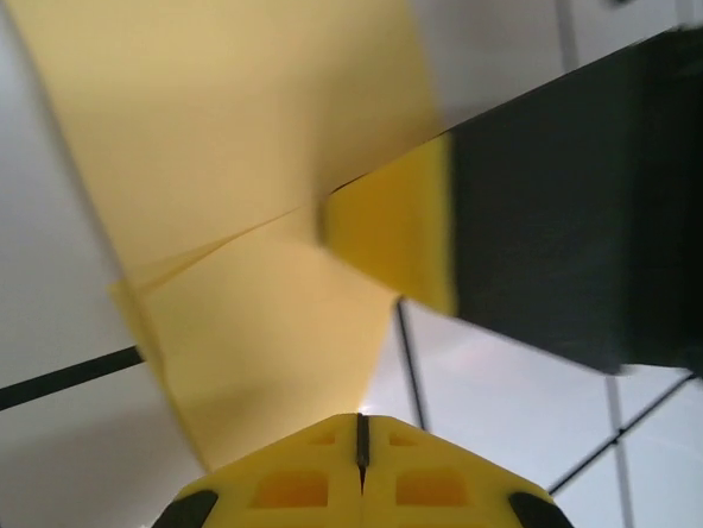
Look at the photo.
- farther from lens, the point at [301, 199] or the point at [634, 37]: point at [634, 37]
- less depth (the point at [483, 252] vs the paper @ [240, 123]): point at [483, 252]
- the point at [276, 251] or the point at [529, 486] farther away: point at [276, 251]
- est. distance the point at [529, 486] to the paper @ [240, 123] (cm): 9.2
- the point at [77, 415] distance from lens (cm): 9.2
